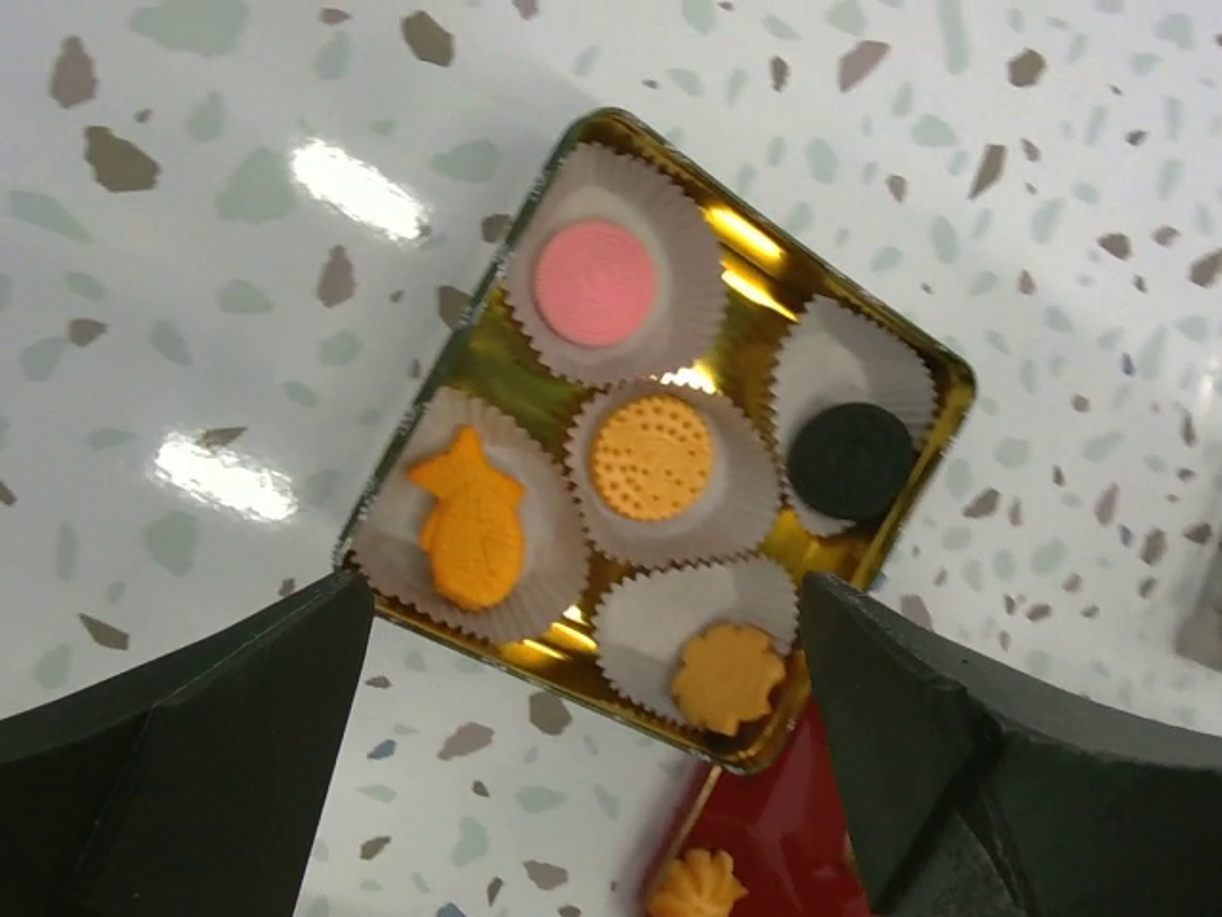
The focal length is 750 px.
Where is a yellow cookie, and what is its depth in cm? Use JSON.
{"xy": [652, 453], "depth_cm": 27.7}
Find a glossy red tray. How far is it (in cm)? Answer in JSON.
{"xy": [778, 820], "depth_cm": 33.6}
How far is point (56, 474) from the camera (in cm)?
24.2
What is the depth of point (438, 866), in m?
0.298
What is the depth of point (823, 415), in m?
0.292
